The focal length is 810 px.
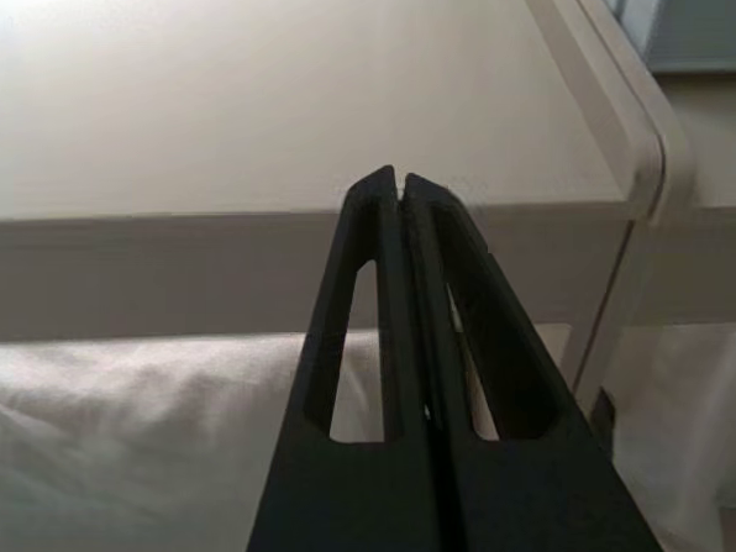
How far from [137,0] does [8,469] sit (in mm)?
423

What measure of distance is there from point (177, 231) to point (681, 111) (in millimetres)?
287

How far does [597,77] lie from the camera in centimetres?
43.2

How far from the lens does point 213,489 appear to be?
71.0 cm

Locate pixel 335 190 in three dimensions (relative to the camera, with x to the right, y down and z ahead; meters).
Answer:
(-0.017, -0.042, 0.396)

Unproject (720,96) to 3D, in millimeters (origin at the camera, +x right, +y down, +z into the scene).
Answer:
(204, -104, 471)

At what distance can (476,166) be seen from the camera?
41.4 centimetres

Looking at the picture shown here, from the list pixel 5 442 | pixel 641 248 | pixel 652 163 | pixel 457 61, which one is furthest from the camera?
pixel 5 442

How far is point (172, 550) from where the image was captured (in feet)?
2.398

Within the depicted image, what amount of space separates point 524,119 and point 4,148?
0.280 metres

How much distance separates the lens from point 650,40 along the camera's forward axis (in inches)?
17.78

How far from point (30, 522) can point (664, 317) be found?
1.860 feet

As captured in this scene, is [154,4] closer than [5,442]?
Yes

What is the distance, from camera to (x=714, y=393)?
0.731m

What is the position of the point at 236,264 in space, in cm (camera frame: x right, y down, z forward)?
(-6.7, -0.6, 40.5)

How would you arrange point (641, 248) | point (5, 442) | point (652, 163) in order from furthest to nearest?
point (5, 442)
point (641, 248)
point (652, 163)

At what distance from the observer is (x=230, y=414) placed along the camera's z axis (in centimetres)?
68.6

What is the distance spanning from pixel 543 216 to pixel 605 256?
0.056 meters

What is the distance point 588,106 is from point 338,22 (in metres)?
0.173

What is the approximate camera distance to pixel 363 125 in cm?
43.5

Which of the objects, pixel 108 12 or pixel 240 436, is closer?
pixel 108 12

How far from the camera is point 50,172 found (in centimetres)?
39.8

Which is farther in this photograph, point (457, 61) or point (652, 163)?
point (457, 61)
